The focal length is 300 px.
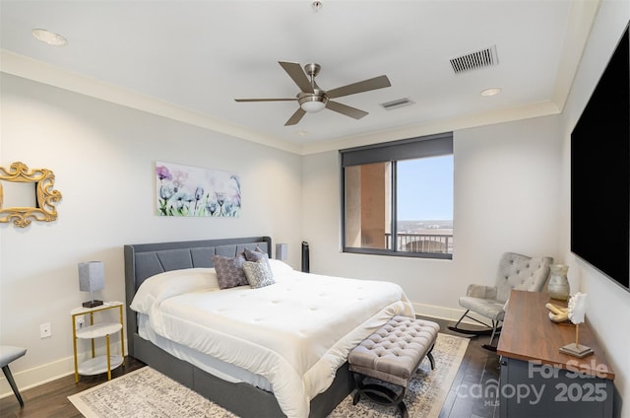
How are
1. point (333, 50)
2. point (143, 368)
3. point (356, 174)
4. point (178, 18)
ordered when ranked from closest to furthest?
point (178, 18) < point (333, 50) < point (143, 368) < point (356, 174)

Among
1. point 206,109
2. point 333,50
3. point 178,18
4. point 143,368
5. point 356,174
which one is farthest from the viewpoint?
point 356,174

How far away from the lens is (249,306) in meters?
2.62

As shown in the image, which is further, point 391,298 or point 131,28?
point 391,298

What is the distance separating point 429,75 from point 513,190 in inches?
77.4

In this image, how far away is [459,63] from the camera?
2680 millimetres

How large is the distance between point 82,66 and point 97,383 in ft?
9.23

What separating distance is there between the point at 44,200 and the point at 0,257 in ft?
1.78

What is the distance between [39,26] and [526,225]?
5.04 m

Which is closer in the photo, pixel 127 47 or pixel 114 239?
pixel 127 47

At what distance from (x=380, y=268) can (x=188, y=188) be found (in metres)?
3.09

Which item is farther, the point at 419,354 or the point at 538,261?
the point at 538,261

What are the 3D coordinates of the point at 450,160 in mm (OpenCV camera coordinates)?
(1973, -710, 4406)

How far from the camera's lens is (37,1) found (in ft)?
6.26

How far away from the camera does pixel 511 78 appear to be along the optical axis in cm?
296

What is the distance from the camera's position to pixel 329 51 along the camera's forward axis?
2.47 metres

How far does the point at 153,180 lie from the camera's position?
11.5 feet

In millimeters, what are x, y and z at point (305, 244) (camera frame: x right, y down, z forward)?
(-171, 657, 5523)

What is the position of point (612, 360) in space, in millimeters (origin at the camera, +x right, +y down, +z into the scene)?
(1420, 721, 1441)

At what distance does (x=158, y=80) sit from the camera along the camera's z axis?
118 inches

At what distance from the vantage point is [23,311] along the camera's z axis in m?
2.57

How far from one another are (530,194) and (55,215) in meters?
5.08

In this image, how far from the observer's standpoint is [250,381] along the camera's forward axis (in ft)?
6.79
